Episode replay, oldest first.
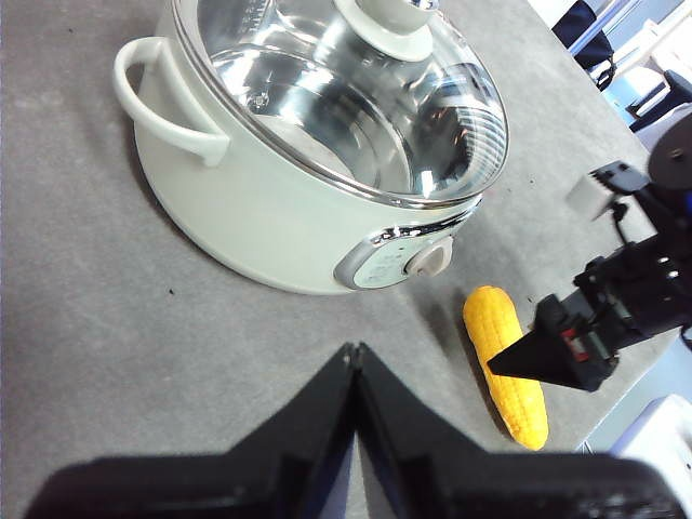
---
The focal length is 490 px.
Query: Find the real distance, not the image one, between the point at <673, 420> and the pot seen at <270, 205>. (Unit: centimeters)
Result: Around 50.6 cm.
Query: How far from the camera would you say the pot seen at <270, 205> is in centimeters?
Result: I'd say 27.4 cm.
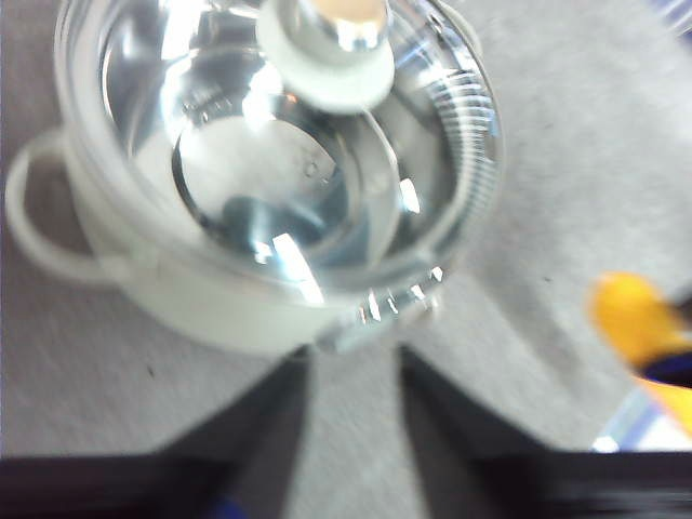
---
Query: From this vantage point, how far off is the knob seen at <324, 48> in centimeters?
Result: About 21.7 cm.
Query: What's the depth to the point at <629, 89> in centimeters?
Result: Close to 62.4 cm.
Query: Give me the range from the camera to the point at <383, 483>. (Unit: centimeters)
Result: Around 34.5 cm.
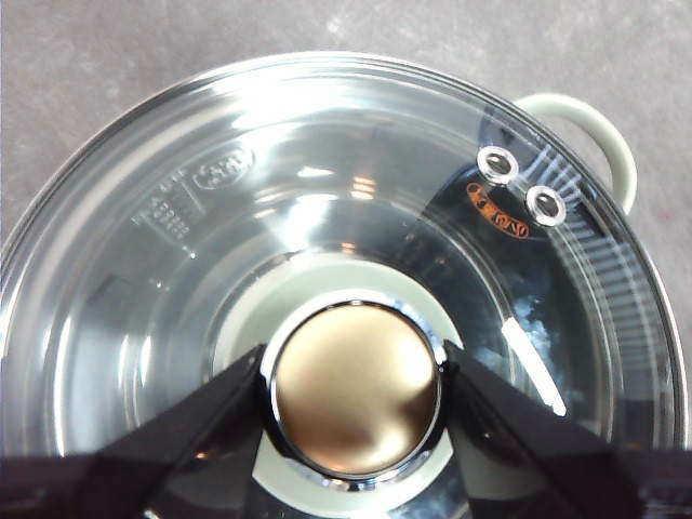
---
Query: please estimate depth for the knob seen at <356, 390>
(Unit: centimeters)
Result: 12.0 cm, roughly.
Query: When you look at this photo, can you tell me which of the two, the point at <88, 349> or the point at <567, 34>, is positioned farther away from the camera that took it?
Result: The point at <567, 34> is farther.
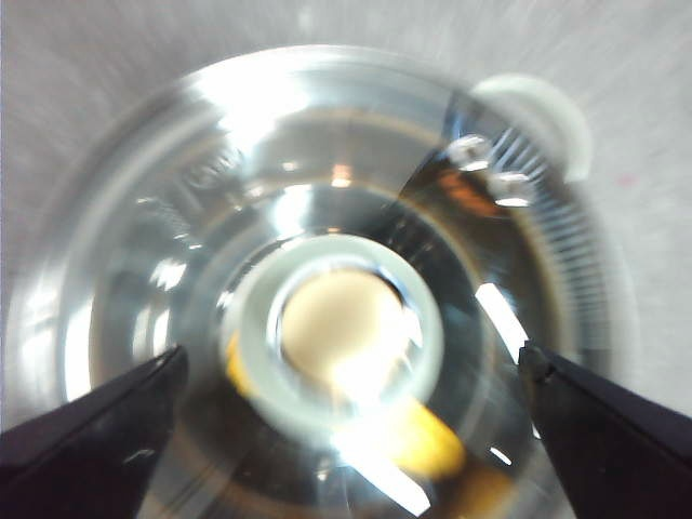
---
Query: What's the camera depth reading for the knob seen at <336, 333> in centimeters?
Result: 15.2 cm, roughly.
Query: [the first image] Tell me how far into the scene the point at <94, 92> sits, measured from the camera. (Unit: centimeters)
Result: Looks like 37.9 cm.
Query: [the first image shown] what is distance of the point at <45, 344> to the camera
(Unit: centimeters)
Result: I'd say 27.9 cm.
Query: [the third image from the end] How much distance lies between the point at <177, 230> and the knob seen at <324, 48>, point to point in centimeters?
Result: Close to 10.3 cm.
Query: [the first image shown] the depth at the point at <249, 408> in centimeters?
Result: It's about 31.5 cm away.
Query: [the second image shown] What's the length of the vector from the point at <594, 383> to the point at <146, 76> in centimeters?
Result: Approximately 42.8 cm.
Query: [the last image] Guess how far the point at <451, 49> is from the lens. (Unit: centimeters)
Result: Approximately 38.4 cm.
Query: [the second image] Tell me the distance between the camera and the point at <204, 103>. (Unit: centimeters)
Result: I'd say 34.6 cm.
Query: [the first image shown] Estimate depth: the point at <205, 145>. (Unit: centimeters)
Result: 25.1 cm from the camera.
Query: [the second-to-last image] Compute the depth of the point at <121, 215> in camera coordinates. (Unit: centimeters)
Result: Approximately 16.8 cm.
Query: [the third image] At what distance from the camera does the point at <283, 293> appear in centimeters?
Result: Around 16.8 cm.
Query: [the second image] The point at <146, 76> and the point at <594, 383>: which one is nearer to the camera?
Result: Should be the point at <146, 76>.
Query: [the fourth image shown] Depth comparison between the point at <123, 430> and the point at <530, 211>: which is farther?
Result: The point at <530, 211>, by depth.
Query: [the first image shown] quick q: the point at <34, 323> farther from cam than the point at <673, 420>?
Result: No.
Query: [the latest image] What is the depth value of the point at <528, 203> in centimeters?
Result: That's 22.6 cm.
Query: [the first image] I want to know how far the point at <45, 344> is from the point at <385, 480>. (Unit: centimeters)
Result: Somewhere around 26.7 cm.
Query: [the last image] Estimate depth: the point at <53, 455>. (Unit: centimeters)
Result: The point at <53, 455> sits about 8.0 cm away.
